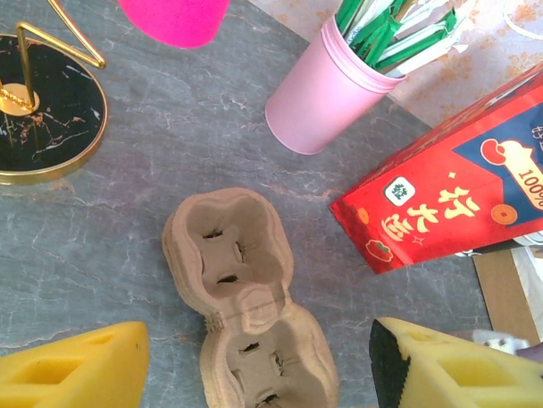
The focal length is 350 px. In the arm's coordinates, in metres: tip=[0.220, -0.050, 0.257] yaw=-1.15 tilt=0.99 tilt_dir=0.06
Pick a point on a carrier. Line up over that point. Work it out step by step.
Carrier: at (239, 296)
Where the gripper would land: (120, 363)
Error right in the picture ≈ 0.074 m
Error up in the picture ≈ 0.049 m
Picture right, in the arm's axes = (cos(yaw), sin(yaw)) = (cos(-1.15), sin(-1.15)) = (0.408, -0.913)
Picture up, in the arm's axes = (-sin(yaw), cos(yaw)) = (0.913, 0.408)
Move = error right * picture right + error up * picture up = 0.074 * (0.408, -0.913) + 0.049 * (0.913, 0.408) = (0.075, -0.048) m
Goal = tip + move = (0.220, -0.050) + (0.075, -0.048) = (0.295, -0.098) m
Length of the move = sqrt(0.075^2 + (-0.048)^2) = 0.089 m
Lined up already (within 0.02 m)? 0.089 >= 0.02, so no
